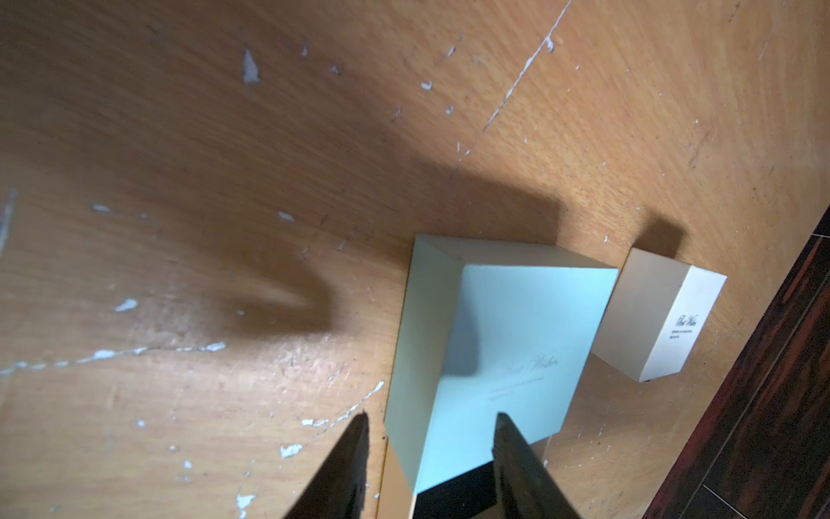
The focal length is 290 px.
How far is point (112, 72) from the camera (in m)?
0.068
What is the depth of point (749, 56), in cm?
20.4
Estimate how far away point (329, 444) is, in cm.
13.6
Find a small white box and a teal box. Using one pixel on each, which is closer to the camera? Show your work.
Small white box: at (664, 296), depth ≈ 19.1 cm
Teal box: at (505, 305), depth ≈ 10.7 cm
Depths: 10.7 < 19.1
Answer: teal box
